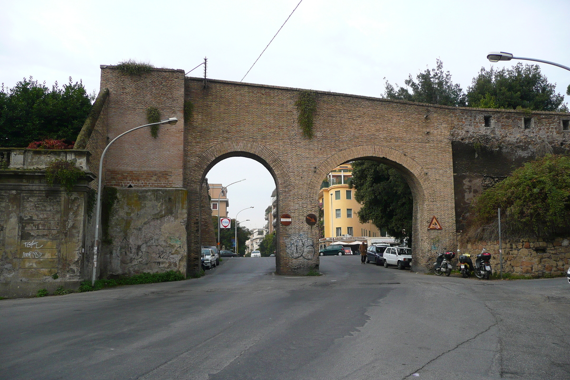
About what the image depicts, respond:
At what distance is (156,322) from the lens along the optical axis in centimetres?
796

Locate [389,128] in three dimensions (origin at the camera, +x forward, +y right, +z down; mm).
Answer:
(21203, 4908, -2896)

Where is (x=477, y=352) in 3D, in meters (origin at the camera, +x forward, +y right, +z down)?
(5.77, 2.46, 2.08)

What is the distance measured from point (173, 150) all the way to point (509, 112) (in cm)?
1697

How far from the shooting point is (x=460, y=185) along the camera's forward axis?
2202cm

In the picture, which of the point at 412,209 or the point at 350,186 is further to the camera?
the point at 350,186

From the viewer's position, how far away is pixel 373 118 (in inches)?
827

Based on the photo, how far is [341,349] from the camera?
588 centimetres

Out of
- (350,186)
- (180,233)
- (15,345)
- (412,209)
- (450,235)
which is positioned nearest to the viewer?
(15,345)

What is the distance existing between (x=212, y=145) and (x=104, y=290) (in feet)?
24.6

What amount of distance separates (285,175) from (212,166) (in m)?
3.30

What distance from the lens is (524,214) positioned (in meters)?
17.3

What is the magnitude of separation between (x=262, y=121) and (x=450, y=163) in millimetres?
9438

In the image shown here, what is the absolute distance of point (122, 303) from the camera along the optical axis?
425 inches

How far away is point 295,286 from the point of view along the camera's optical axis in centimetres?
1476

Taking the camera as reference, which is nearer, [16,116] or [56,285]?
[56,285]

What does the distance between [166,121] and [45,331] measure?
9.63m

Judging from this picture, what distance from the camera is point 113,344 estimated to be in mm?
6246

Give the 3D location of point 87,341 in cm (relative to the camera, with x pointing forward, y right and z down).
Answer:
(645, -283, 217)

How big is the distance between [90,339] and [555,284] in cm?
1348

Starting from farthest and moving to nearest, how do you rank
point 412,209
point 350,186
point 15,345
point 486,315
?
point 350,186 > point 412,209 > point 486,315 > point 15,345

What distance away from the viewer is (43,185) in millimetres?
14094
